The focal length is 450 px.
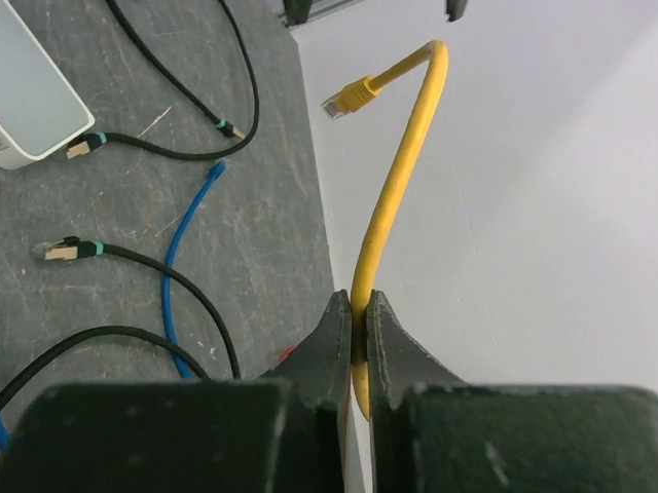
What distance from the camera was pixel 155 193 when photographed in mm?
401

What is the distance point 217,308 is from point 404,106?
513 mm

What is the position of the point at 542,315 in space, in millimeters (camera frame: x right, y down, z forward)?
(315, 103, 630)

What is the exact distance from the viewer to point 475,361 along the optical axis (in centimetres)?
65.3

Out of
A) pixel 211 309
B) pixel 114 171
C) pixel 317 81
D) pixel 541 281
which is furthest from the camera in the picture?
pixel 317 81

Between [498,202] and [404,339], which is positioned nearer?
[404,339]

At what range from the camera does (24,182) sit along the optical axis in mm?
294

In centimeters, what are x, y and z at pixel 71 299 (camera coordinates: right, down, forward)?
(-16.8, 3.5, 30.4)

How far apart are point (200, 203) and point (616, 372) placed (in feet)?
1.919

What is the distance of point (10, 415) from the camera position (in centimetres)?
25.3

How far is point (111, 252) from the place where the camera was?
0.334m

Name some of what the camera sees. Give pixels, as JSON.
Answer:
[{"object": "yellow cable", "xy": [393, 184]}]

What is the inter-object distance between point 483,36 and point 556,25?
116 mm

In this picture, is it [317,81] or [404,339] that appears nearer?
[404,339]

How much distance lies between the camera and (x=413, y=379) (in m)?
0.075

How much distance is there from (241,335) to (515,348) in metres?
0.408

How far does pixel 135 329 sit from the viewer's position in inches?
12.89

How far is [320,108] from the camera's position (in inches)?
32.90
